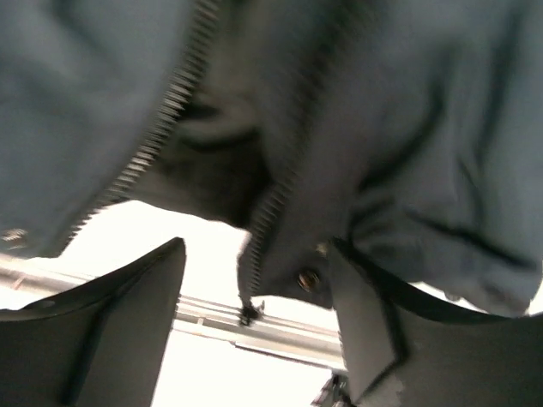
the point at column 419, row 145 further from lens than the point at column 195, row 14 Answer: yes
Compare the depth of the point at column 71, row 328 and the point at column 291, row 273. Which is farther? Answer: Of the point at column 71, row 328 and the point at column 291, row 273, the more distant from the viewpoint is the point at column 291, row 273.
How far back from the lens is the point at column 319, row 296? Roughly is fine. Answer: Along the camera's viewing axis, the point at column 319, row 296 is 19cm out.
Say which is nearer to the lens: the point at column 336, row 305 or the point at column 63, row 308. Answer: Between the point at column 336, row 305 and the point at column 63, row 308, the one that comes first in depth is the point at column 63, row 308.
